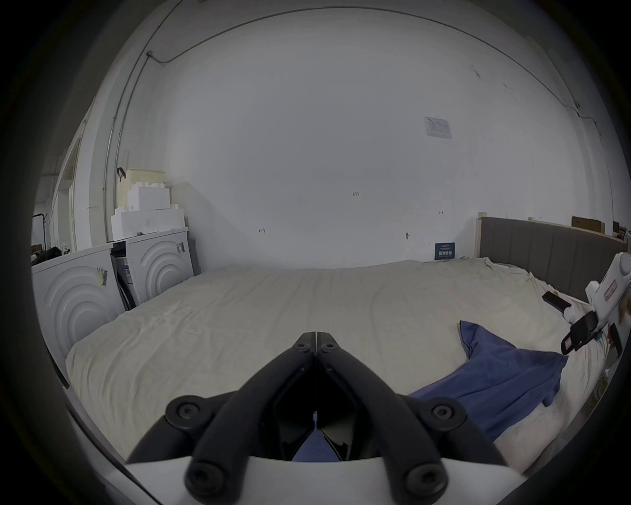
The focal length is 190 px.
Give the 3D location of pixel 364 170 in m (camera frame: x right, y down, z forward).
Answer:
(0.310, -0.532, 1.093)

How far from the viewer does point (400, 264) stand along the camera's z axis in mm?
1091

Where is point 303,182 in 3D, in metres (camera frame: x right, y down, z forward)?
(-0.083, -0.456, 1.154)

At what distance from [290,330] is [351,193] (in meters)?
0.918

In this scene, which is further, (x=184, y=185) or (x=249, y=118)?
(x=184, y=185)

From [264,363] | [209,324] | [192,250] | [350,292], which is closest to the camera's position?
[264,363]

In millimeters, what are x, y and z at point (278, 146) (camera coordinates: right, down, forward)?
(-259, -724, 1120)

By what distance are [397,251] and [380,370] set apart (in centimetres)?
96.1

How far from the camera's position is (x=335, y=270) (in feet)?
3.588

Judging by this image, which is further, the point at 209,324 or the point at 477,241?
the point at 477,241

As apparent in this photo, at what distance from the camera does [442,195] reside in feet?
3.460

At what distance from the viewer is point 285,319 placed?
1.906 ft

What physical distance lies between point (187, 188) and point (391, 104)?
170.4 cm

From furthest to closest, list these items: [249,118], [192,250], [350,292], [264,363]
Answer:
[192,250] → [249,118] → [350,292] → [264,363]

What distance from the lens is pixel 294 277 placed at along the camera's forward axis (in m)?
1.009

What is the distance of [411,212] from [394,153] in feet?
1.346

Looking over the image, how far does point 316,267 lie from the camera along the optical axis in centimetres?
125.0

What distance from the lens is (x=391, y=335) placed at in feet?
1.483

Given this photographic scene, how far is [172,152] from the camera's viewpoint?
1200 mm

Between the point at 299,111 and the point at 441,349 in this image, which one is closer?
the point at 441,349

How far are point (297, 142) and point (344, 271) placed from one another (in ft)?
2.934

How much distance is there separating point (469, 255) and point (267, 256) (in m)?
1.517

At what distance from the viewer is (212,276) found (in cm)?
106.4
